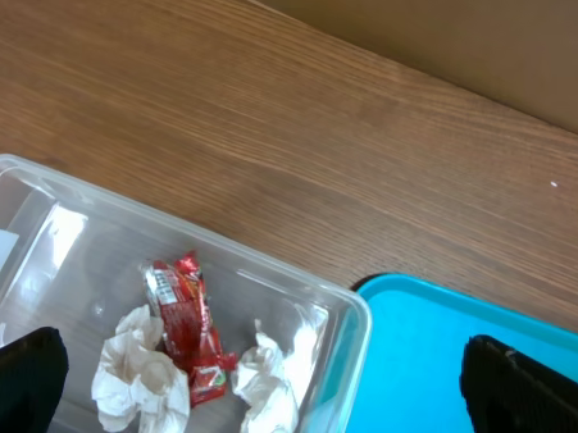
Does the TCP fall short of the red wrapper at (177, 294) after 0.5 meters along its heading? nope
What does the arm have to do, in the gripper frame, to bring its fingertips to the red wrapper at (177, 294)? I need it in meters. left by 0.08 meters, down by 0.16 meters, forward by 0.22 meters
